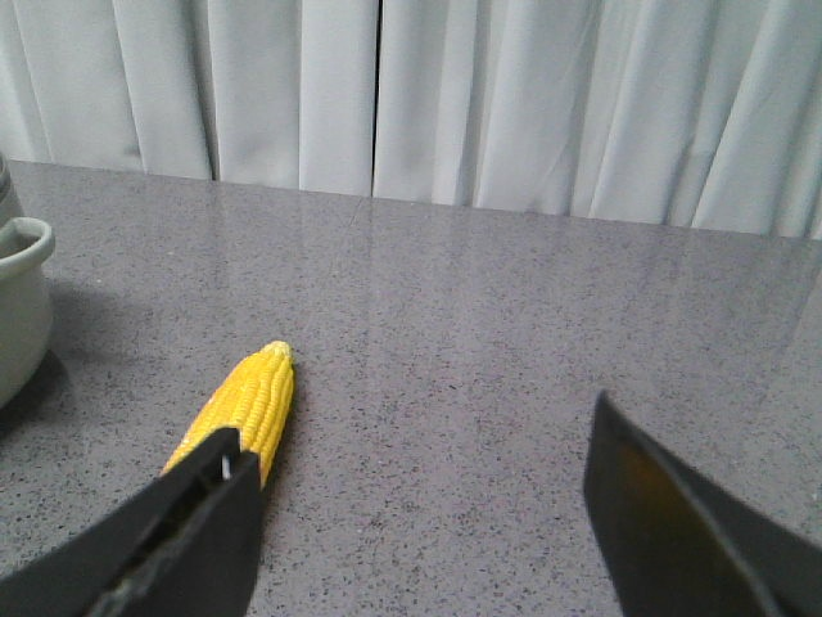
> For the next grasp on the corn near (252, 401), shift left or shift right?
Confirmed: left.
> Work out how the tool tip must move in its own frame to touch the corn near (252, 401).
Shift 3.8 inches left, 4.7 inches down and 9.0 inches forward.
